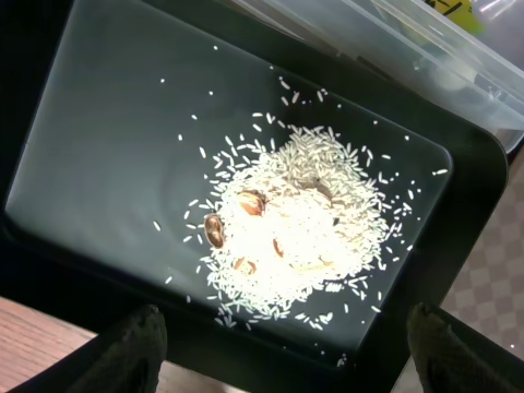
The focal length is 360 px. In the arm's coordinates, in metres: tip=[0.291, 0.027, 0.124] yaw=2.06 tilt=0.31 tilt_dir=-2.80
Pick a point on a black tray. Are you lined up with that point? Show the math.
Black tray: at (96, 130)
Going straight down, the gripper lands at: (272, 222)
Error right in the image ≈ -0.107 m
Error up in the image ≈ 0.056 m
Image right, in the arm's axes = (cos(yaw), sin(yaw)) = (cos(2.06), sin(2.06)) = (-0.470, 0.883)
Image up, in the arm's axes = (-sin(yaw), cos(yaw)) = (-0.883, -0.470)
Move = error right × image right + error up × image up = -0.107 × (-0.470, 0.883) + 0.056 × (-0.883, -0.470) = (0.001, -0.121) m
Goal = tip + move = (0.291, 0.027) + (0.001, -0.121) = (0.292, -0.094) m
Length of the move = √(0.001² + (-0.121)²) = 0.121 m
Lined up (within 0.02 m)? 0.121 ≥ 0.02, so no
